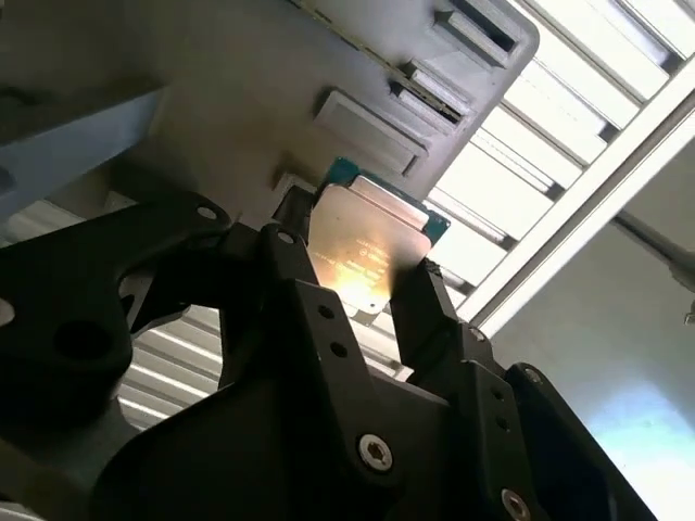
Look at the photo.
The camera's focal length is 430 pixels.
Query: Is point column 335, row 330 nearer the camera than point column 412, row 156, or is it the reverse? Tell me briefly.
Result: Point column 335, row 330, it seems.
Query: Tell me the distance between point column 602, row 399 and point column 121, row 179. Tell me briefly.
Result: About 69.6 inches.
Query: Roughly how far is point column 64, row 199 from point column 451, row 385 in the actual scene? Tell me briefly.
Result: Approximately 9.5 inches.
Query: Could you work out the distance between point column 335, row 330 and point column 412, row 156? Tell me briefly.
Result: Close to 6.2 inches.
